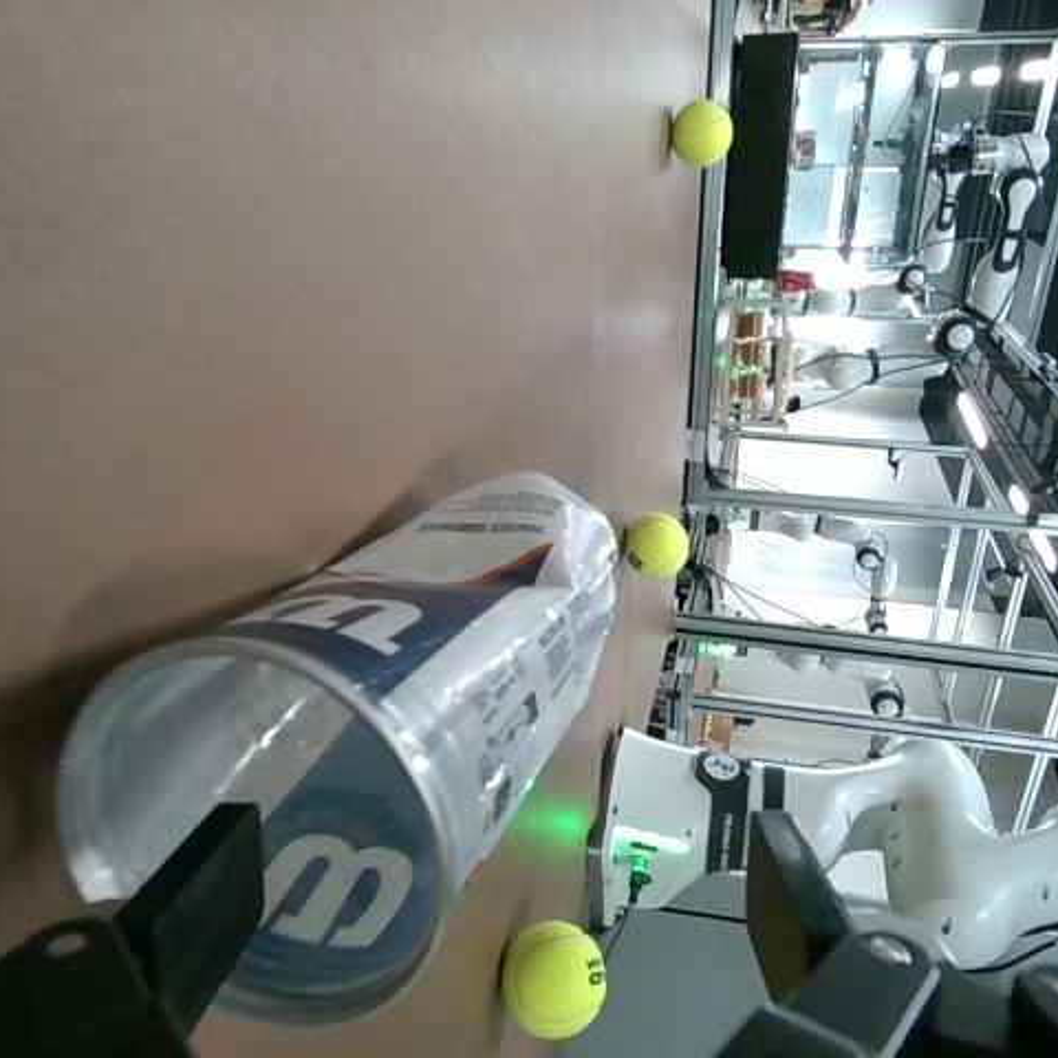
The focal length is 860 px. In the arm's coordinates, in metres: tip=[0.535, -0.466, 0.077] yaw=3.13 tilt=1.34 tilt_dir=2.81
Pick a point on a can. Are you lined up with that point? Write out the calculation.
Can: pixel (384, 706)
Spot straight below the gripper: (483, 857)
Offset right in the image ≈ -0.008 m
Offset up in the image ≈ 0.039 m
Image right, in the arm's axes = (cos(yaw), sin(yaw)) = (cos(3.13), sin(3.13)) = (-1.000, 0.012)
Image up, in the arm's axes = (-sin(yaw), cos(yaw)) = (-0.012, -1.000)
Move = offset right × image right + offset up × image up = -0.008 × (-1.000, 0.012) + 0.039 × (-0.012, -1.000) = (0.008, -0.039) m
New position = tip + move = (0.535, -0.466) + (0.008, -0.039) = (0.543, -0.505) m
Distance to move = √(0.008² + (-0.039)²) = 0.040 m
Lined up (within 0.02 m)? 0.040 ≥ 0.02, so no
